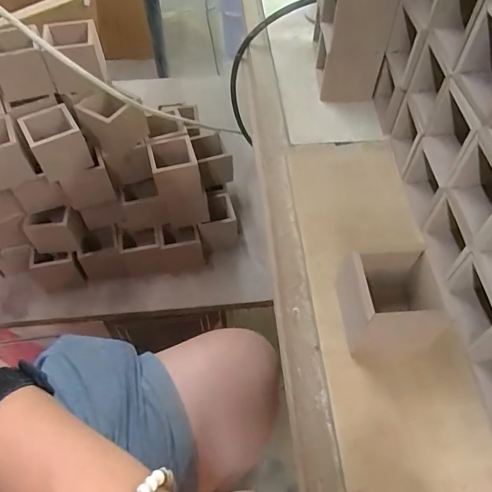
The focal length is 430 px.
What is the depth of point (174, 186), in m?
0.59
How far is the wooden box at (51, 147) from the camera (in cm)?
54.5
